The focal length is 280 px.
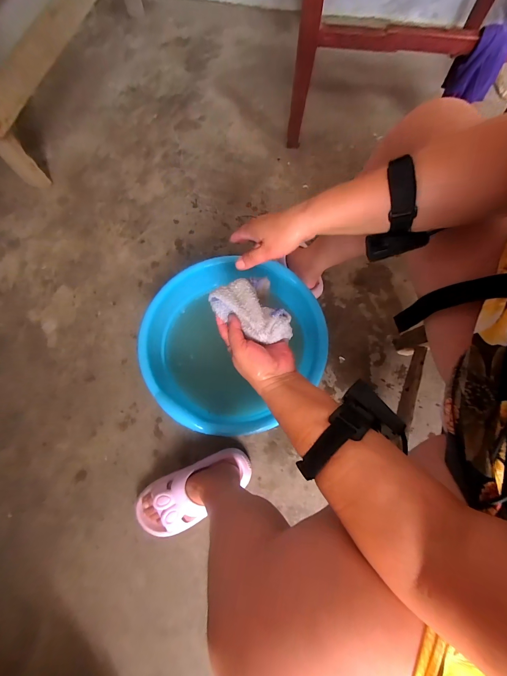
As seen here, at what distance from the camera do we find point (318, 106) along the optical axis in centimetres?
113.4

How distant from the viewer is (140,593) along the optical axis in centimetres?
57.0

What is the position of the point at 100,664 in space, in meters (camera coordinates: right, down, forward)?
(-0.291, 0.620, 0.524)

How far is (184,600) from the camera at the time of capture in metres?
0.58

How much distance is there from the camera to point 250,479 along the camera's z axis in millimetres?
646

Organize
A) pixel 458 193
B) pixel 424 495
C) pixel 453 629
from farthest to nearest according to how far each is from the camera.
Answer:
1. pixel 458 193
2. pixel 424 495
3. pixel 453 629

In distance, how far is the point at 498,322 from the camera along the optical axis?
317mm

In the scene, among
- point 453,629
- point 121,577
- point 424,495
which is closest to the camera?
point 453,629

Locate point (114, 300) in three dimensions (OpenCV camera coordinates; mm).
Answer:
(-403, -110, 805)

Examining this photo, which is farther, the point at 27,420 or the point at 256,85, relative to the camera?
the point at 256,85

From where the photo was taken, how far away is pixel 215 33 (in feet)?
4.22

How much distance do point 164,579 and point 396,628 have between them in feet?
1.85

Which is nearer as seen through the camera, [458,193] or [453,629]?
[453,629]

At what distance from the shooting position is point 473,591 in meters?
0.17

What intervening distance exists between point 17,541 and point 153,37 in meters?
1.94

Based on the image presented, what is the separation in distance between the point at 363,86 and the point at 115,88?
3.338 ft

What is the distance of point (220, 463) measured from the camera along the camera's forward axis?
2.079 feet

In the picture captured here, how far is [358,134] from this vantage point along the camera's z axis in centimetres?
103.5

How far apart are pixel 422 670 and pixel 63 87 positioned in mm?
1705

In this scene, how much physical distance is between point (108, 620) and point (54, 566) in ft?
0.53

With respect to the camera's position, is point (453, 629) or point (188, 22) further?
point (188, 22)

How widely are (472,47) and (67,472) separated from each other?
1402 millimetres

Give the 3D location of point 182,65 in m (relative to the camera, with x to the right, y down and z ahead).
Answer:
(-0.299, -1.144, 1.175)
